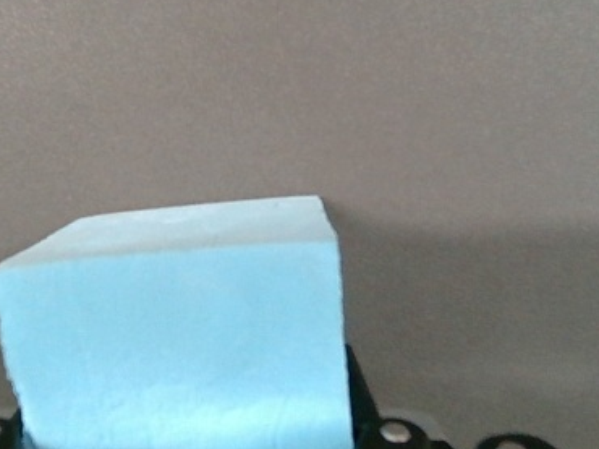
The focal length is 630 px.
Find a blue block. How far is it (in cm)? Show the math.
Location: (174, 336)
Edge pixels: (15, 393), (346, 367)
Size in pixels = sqrt((346 - 15)^2 + (393 - 367)^2) = 332 px
Physical size: about 6.0 cm
Distance from the camera = focal length * physical size / size in pixels = 630 * 6.0 / 332 = 11.4 cm
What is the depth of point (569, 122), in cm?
15.5
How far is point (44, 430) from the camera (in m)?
0.114
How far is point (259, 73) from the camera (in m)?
0.156
